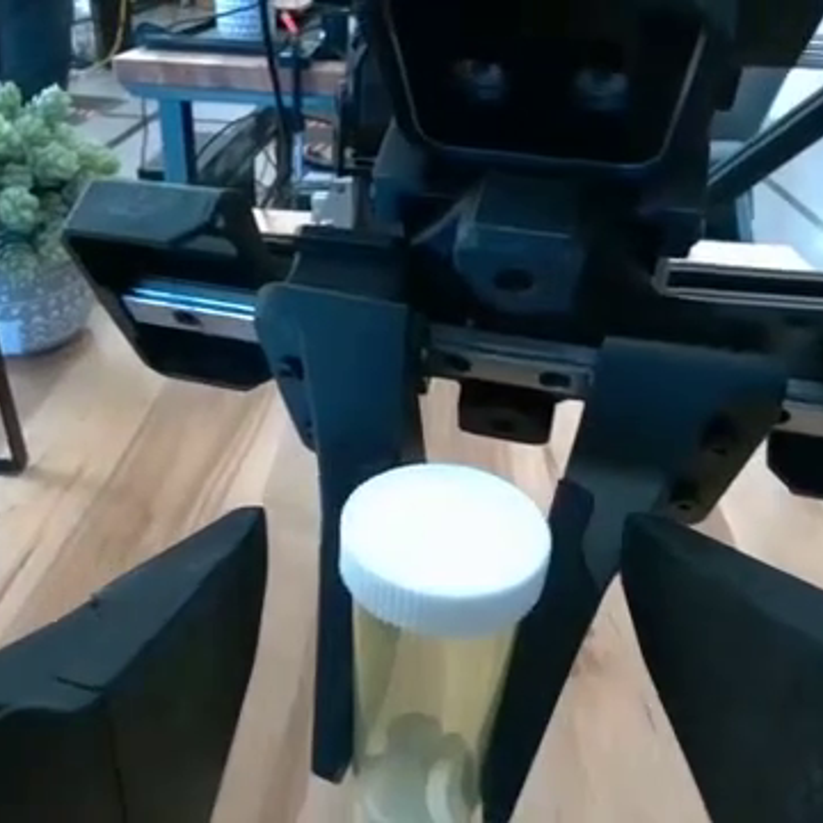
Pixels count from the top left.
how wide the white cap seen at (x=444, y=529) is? about 0.027 meters
